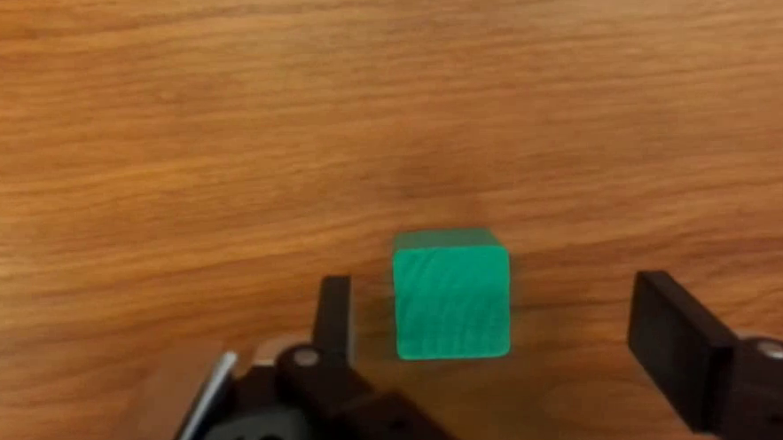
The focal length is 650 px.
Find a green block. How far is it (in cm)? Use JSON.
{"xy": [449, 263], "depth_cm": 16.9}
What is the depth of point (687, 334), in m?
0.130
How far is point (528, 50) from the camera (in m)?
0.187
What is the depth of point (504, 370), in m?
0.205
